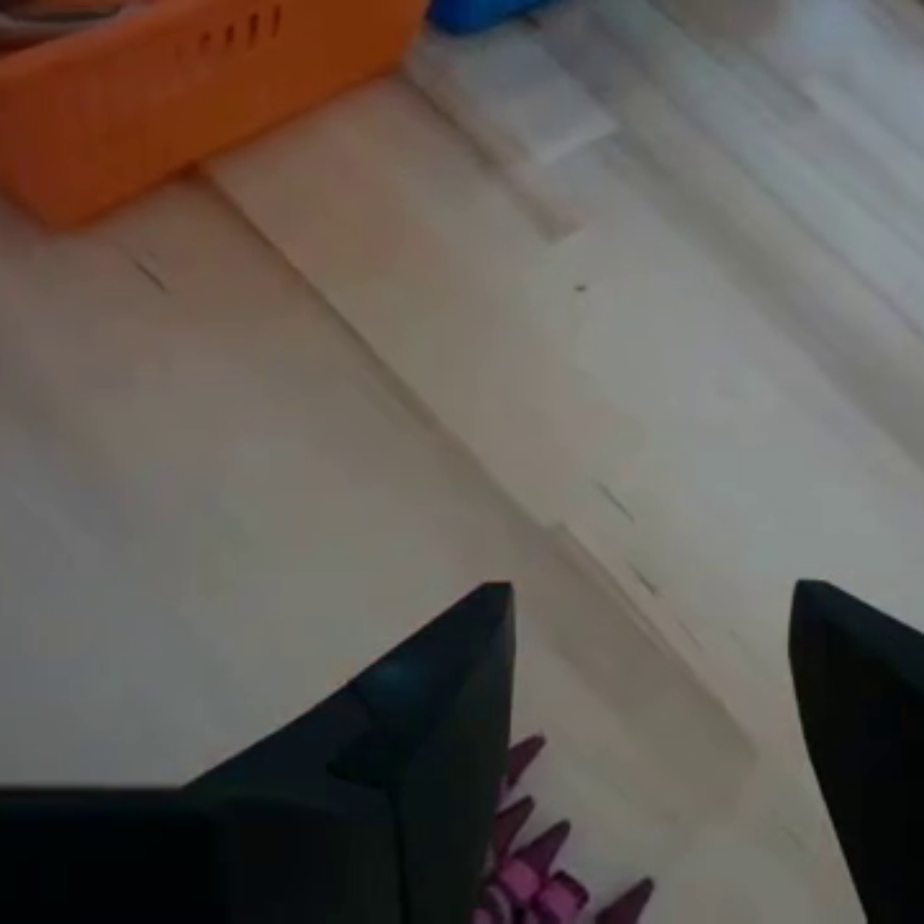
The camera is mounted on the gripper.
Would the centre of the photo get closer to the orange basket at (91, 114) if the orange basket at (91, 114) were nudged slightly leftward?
No.
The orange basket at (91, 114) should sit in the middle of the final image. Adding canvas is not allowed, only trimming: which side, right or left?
Right.
